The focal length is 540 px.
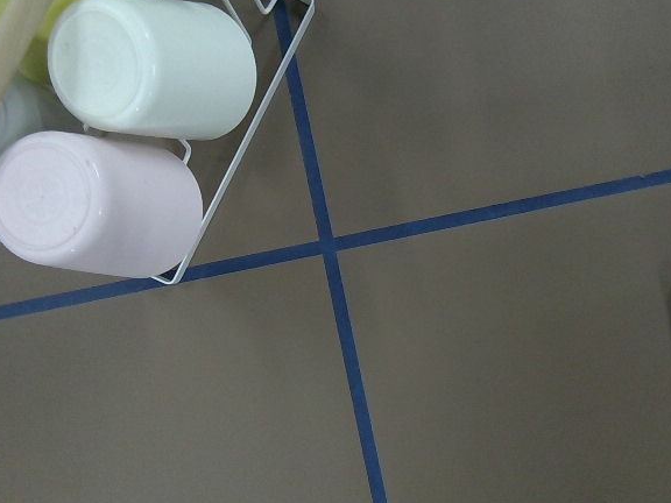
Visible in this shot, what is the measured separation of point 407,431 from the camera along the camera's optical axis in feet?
1.271

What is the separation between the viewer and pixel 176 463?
38.8cm

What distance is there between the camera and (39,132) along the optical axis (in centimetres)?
23.3

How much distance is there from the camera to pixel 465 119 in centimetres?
39.2

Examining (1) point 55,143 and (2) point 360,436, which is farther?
(2) point 360,436

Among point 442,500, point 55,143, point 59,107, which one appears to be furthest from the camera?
point 442,500

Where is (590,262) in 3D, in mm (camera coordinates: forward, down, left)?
(390, 8, -184)

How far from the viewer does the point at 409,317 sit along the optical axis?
0.389m

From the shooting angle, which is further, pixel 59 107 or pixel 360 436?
pixel 360 436

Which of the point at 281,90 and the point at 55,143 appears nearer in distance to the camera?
the point at 55,143

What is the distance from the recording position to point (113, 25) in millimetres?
230

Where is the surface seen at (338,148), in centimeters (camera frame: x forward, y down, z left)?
(39.2, -7.5, -0.2)

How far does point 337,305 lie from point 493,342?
11.5 cm

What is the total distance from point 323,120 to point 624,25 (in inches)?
9.17

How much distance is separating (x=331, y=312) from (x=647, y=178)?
0.249 metres

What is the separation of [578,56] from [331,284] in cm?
24.6

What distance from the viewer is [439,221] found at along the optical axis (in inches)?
15.39

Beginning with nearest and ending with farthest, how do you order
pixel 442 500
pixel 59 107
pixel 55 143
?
pixel 55 143, pixel 59 107, pixel 442 500

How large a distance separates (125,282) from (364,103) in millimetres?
215

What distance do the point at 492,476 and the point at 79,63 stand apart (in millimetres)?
363

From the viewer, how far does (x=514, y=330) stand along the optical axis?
38.9cm

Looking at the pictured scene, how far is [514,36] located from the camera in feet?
1.290

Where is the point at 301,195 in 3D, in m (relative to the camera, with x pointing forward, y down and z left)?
(0.391, -0.041, 0.025)
